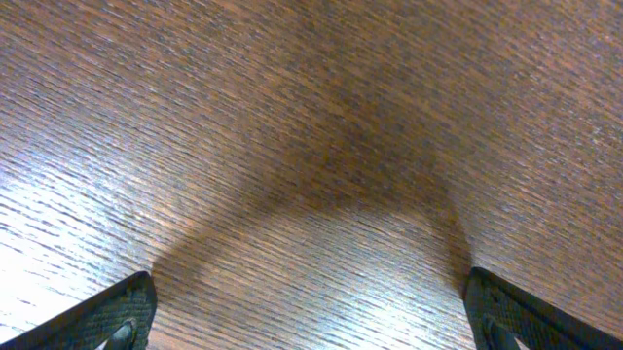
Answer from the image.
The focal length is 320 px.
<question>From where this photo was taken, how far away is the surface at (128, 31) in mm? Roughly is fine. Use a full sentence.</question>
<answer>The surface at (128, 31) has a depth from the camera of 83 mm.</answer>
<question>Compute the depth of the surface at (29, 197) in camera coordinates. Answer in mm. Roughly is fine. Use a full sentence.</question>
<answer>The distance from the camera to the surface at (29, 197) is 92 mm.</answer>
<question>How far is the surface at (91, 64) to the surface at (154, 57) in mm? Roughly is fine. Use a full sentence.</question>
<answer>The distance from the surface at (91, 64) to the surface at (154, 57) is 17 mm.</answer>
